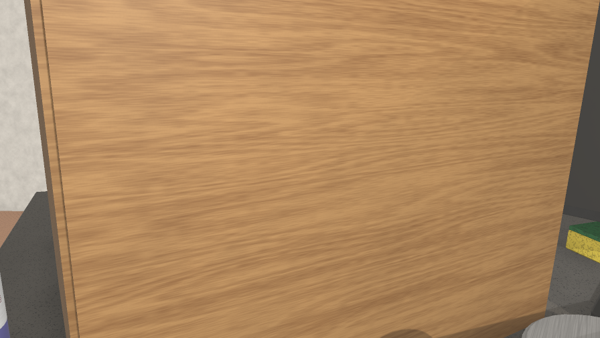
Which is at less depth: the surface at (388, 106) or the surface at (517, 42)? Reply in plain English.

The surface at (388, 106), I think.

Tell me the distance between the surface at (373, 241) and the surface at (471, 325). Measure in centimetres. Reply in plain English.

roughly 16.3 cm

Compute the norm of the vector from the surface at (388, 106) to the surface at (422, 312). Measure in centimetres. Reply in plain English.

That's roughly 18.0 cm.

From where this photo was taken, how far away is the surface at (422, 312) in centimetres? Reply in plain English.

Around 38.0 cm.

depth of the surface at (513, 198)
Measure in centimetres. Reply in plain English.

Estimated at 40.8 cm.

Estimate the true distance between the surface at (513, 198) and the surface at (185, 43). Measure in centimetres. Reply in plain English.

~31.6 cm

